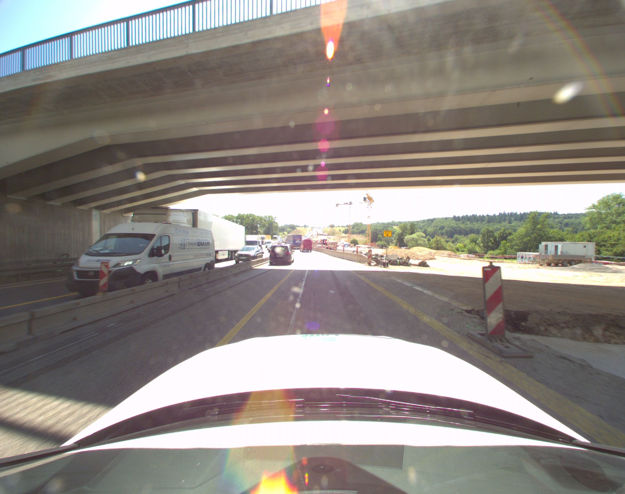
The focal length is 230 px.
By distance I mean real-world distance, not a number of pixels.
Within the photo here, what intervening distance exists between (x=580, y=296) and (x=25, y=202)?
2773 centimetres

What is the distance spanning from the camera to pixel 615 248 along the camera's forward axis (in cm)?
6817

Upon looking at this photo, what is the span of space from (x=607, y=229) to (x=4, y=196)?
13036 cm

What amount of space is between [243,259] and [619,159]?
22335 mm

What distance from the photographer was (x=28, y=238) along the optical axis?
14.3 metres

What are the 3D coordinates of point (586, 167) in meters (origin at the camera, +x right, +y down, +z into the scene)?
(13.69, -3.90, 11.87)

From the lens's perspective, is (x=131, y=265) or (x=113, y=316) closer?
(x=113, y=316)

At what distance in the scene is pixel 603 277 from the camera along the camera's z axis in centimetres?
1434

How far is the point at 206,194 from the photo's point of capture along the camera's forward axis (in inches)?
750

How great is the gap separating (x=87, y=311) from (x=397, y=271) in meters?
13.0

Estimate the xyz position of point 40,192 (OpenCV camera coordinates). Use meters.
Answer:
(-15.90, -3.03, 13.43)

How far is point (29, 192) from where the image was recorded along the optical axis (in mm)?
13290

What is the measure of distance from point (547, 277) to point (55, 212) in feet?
105

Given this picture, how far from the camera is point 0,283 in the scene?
9.18 meters

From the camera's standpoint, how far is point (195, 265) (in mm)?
10391

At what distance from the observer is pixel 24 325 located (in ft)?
12.0

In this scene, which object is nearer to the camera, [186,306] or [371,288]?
[186,306]

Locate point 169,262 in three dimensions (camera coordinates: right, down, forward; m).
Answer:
(-5.38, 0.60, 8.56)

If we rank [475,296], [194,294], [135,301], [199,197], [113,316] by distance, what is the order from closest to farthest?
1. [113,316]
2. [135,301]
3. [475,296]
4. [194,294]
5. [199,197]

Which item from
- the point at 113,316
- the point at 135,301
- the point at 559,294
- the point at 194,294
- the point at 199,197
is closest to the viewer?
the point at 113,316

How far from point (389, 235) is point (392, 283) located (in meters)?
8.06

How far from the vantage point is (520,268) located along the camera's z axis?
21623 millimetres
